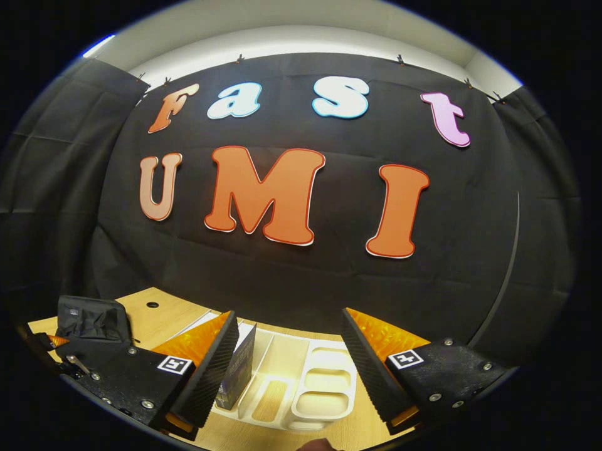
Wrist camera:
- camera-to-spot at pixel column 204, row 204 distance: 613 millimeters
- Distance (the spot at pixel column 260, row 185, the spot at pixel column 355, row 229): 300 millimeters
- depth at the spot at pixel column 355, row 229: 535 millimeters
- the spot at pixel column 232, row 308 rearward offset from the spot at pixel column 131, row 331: 297 millimeters
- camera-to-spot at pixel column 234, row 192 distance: 580 millimeters
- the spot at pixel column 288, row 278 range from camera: 600 millimeters
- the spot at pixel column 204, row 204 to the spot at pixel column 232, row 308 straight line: 448 millimeters
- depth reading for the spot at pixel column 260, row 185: 560 millimeters
